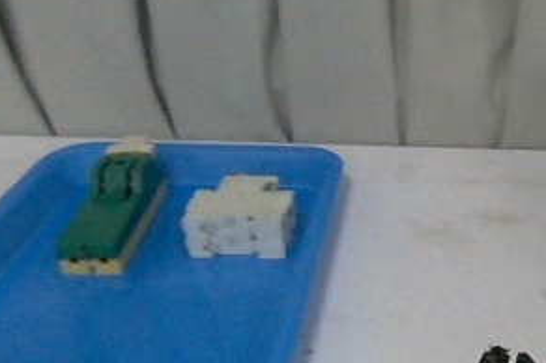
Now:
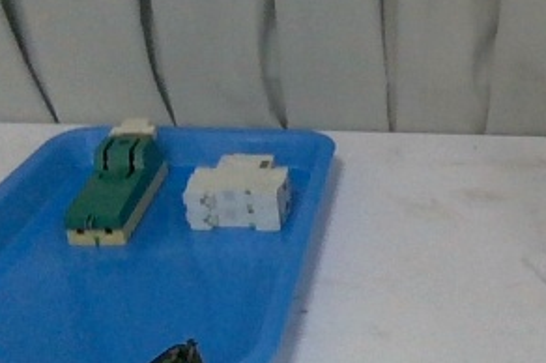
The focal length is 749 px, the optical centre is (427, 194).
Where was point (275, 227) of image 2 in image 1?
[280, 255]
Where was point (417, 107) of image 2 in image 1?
[430, 120]
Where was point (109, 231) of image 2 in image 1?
[104, 260]
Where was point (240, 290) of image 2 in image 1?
[242, 327]
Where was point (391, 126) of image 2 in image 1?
[402, 139]
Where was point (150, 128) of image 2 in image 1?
[148, 146]
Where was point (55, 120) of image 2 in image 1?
[51, 133]
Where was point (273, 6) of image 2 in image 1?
[278, 16]
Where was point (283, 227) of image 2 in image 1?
[288, 255]
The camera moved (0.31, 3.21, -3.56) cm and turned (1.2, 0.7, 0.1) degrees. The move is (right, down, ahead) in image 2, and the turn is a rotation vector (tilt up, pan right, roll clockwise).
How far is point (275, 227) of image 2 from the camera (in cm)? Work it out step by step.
In image 1: (280, 255)
Lens distortion: small
Corrected for the turn = (280, 255) rotated by (-1.2, -0.7, -0.1) degrees = (270, 271)
Parallax in y = 271 - 227 = 44 px
Pixels from centre = 271 - 194 = 77 px
Depth = (focal length * move down - pixels from centre * move ahead) / parallax = (749 * 3.21 - 77 * (-3.56)) / 44 = (2404.29 - (-274.12)) / 44 = 2678.41 / 44 = 60.9 cm
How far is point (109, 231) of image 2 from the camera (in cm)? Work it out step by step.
In image 1: (104, 260)
Lens distortion: small
Corrected for the turn = (104, 260) rotated by (-1.2, -0.7, -0.1) degrees = (93, 277)
Parallax in y = 277 - 231 = 46 px
Pixels from centre = 277 - 194 = 83 px
Depth = (focal length * move down - pixels from centre * move ahead) / parallax = (749 * 3.21 - 83 * (-3.56)) / 46 = (2404.29 - (-295.48)) / 46 = 2699.77 / 46 = 58.7 cm
